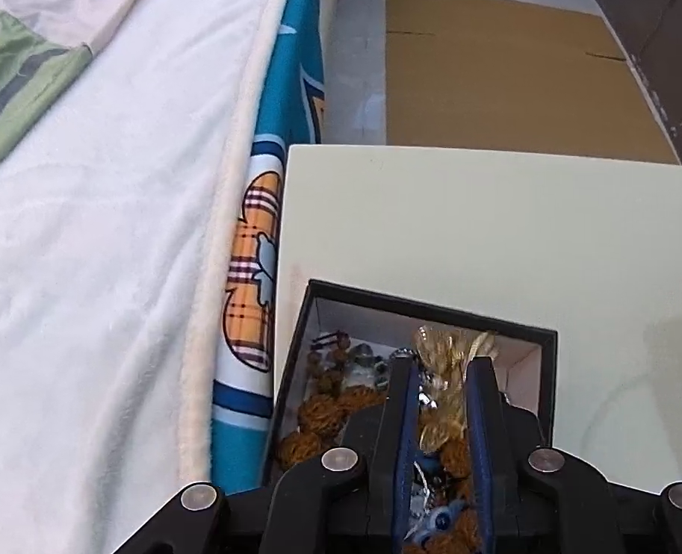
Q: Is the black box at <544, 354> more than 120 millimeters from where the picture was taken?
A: Yes.
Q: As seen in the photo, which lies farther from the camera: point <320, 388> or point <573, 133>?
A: Point <573, 133>.
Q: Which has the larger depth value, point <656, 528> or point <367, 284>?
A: Point <367, 284>.
